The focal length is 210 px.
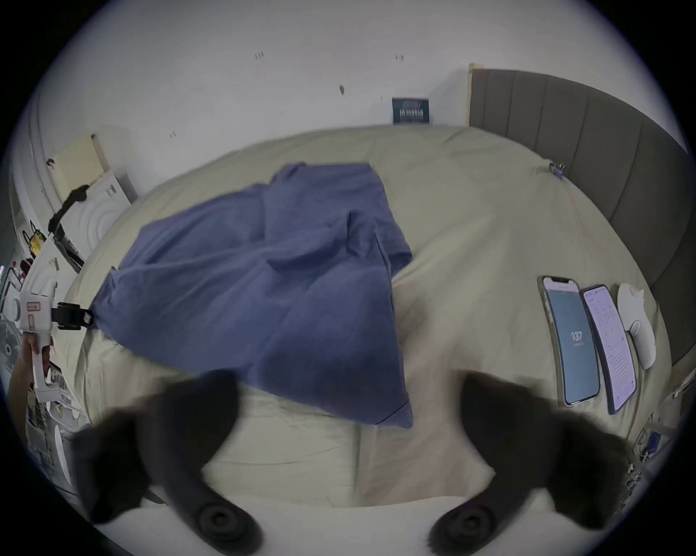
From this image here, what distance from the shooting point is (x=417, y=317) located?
166mm

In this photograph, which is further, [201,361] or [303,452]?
[201,361]

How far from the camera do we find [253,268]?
248 mm

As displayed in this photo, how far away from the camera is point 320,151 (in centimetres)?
46.9

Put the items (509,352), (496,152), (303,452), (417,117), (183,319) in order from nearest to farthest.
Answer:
1. (303,452)
2. (509,352)
3. (183,319)
4. (496,152)
5. (417,117)

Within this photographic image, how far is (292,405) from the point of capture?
150 millimetres

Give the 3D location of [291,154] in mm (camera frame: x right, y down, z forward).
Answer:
(-159, -352, 501)

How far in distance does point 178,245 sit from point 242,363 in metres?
0.30

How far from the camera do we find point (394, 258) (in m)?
0.21

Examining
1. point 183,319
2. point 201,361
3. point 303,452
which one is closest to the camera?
point 303,452

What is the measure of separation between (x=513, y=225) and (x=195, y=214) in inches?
21.20

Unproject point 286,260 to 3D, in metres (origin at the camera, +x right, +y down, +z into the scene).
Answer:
(-0.075, -0.021, 0.242)

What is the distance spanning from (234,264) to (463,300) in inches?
10.99

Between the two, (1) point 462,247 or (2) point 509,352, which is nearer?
(2) point 509,352

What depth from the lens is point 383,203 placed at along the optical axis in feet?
0.87

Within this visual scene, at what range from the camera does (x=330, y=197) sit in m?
0.33

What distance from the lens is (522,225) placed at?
0.21 m

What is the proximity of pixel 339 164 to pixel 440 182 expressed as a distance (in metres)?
0.19

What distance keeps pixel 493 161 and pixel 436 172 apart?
0.17 meters

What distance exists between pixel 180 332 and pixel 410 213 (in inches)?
13.50

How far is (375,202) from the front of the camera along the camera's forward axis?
282mm

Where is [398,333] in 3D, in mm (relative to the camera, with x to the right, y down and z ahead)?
(41, 45, 160)

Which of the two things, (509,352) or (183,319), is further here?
(183,319)
